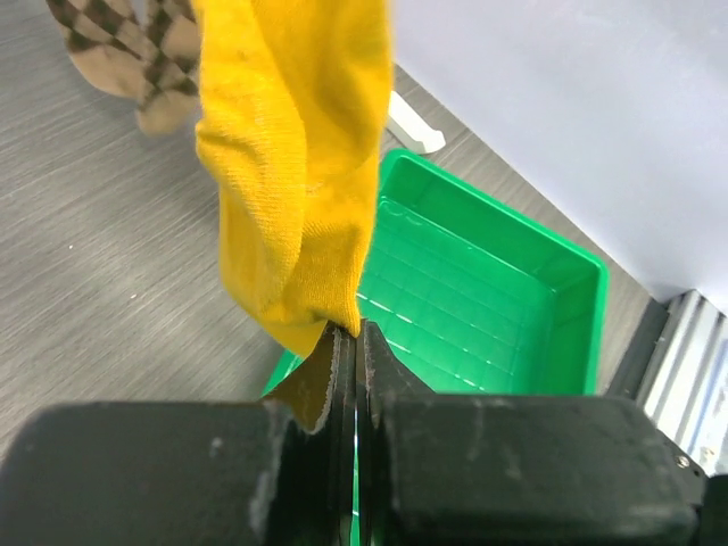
### Between pixel (638, 146) and the diamond-patterned sock at pixel (125, 57), what's closest to the camera?
diamond-patterned sock at pixel (125, 57)

### Pixel (214, 71) or pixel (470, 60), which one's closer?
pixel (214, 71)

### Between pixel (668, 294) and pixel (185, 140), what's closest to the camera?
pixel (185, 140)

### From this vantage point, how far off is pixel (552, 189)? Report lengths in inches. Digits only.
21.5

